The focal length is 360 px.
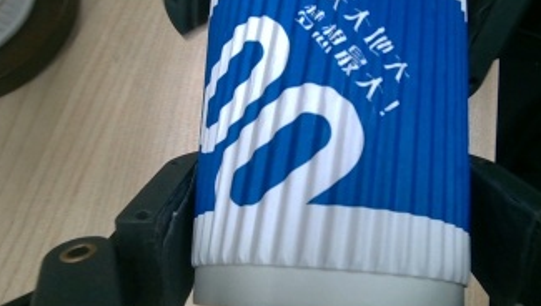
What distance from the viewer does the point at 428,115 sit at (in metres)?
0.063

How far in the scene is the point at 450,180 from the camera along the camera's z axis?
64 millimetres

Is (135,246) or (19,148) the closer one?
(135,246)

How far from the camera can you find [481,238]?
7.9 cm

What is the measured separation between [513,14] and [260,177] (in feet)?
0.287

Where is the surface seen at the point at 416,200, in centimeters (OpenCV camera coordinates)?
(2.5, 0.8, 6.0)

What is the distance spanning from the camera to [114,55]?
0.173 meters

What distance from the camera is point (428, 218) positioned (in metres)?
0.060

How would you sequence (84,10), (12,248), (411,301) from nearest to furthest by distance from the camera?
(411,301) → (12,248) → (84,10)

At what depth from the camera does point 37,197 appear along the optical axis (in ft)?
0.498

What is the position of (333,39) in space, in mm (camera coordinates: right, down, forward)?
(11, -20, 62)

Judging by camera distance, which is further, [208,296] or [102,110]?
[102,110]

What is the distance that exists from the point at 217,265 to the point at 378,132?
37 mm

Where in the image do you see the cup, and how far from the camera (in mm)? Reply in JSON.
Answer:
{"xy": [333, 147], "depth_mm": 60}

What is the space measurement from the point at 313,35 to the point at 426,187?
0.033 meters

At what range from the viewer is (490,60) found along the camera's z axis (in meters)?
0.100

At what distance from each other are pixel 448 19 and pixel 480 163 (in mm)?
38

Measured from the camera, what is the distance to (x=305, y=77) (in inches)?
2.43
